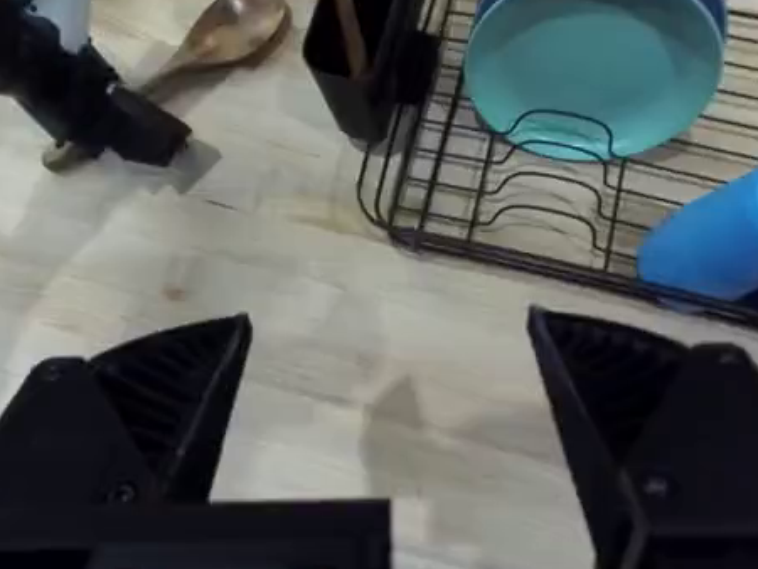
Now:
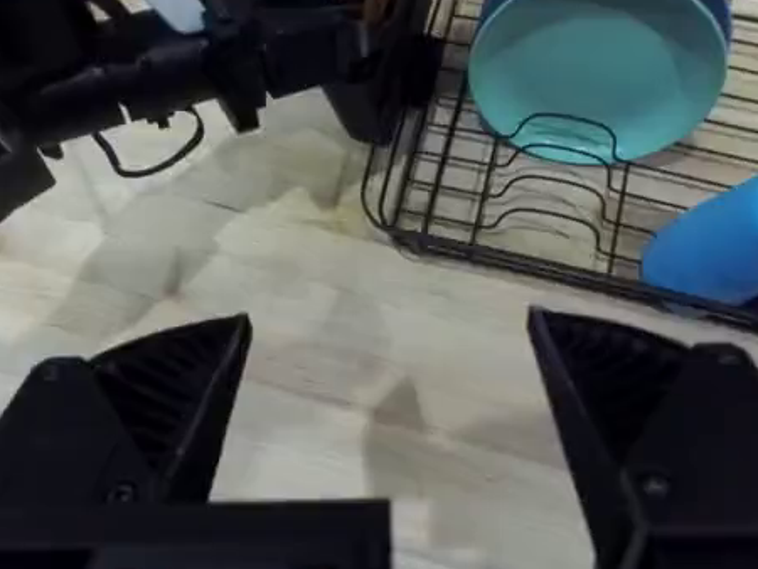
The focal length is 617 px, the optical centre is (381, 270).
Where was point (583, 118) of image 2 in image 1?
[579, 115]
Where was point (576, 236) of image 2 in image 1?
[572, 232]
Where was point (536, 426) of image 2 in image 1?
[534, 424]
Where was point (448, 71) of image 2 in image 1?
[444, 68]
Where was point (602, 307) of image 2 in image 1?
[600, 304]
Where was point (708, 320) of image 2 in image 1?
[703, 315]
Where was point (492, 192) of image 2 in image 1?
[488, 189]
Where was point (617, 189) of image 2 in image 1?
[613, 185]
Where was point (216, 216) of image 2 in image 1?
[210, 213]
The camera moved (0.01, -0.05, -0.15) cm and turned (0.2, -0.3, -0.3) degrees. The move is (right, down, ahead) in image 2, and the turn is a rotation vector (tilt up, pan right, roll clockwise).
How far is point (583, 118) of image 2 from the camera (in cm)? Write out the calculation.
Same point in image 1: (579, 115)
Lens distortion: small
Corrected for the turn = (579, 115) rotated by (-0.2, 0.3, 0.3) degrees = (583, 118)
Shift in x = 583 - 583 = 0 px, too small to triangulate
Depth by eye ≈ 49.6 cm
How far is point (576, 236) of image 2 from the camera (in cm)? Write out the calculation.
Same point in image 1: (572, 232)
Lens distortion: small
Corrected for the turn = (572, 232) rotated by (-0.2, 0.3, 0.3) degrees = (576, 235)
Shift in y = 235 - 236 = -1 px, too small to triangulate
Depth by eye ≈ 51.2 cm
